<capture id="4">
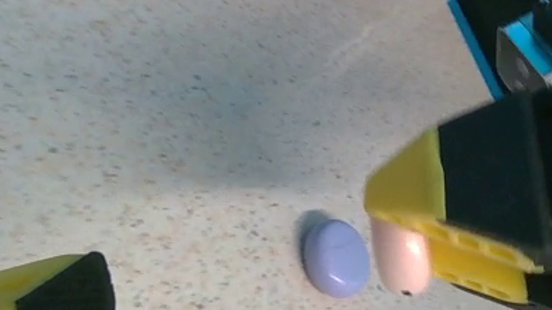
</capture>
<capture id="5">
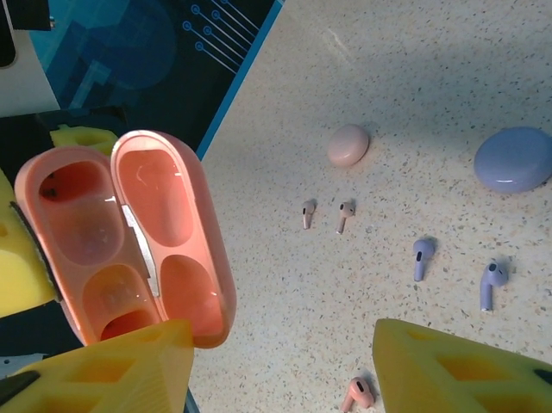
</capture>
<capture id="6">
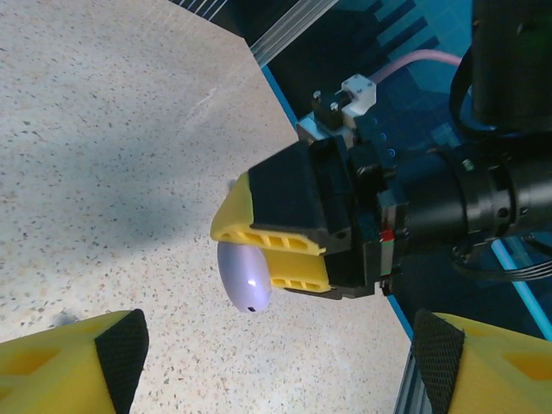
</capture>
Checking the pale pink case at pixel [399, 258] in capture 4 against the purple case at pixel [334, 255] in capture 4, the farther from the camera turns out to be the purple case.
